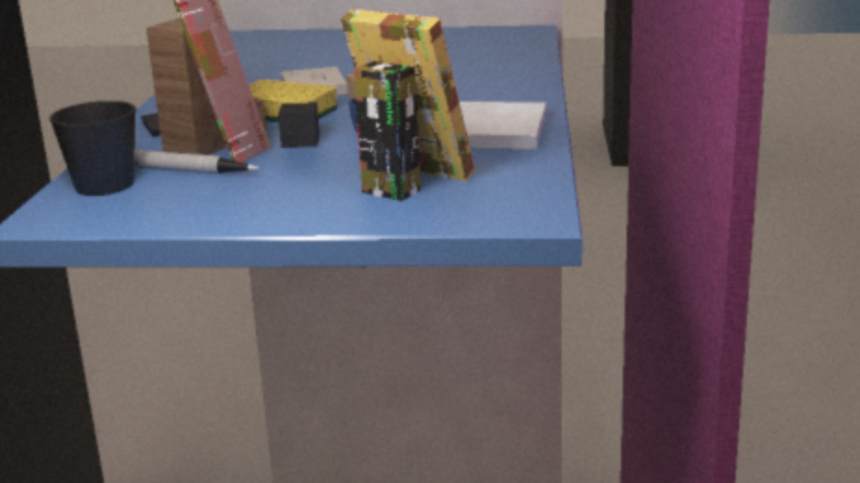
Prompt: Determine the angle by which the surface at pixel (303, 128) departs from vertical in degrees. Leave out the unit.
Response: 0

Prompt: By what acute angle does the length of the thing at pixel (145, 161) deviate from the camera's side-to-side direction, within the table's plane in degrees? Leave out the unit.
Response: 18

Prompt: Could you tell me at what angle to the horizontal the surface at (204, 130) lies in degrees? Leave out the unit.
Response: 89

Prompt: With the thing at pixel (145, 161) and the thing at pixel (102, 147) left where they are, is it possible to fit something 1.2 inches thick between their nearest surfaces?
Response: No.

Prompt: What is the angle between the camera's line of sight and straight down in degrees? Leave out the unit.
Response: 66

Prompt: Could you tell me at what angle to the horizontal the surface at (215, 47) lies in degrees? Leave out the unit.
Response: 72

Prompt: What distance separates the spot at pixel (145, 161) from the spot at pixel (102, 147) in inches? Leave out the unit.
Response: 3.4

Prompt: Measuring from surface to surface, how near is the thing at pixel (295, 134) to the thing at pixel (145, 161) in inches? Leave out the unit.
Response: 3.2

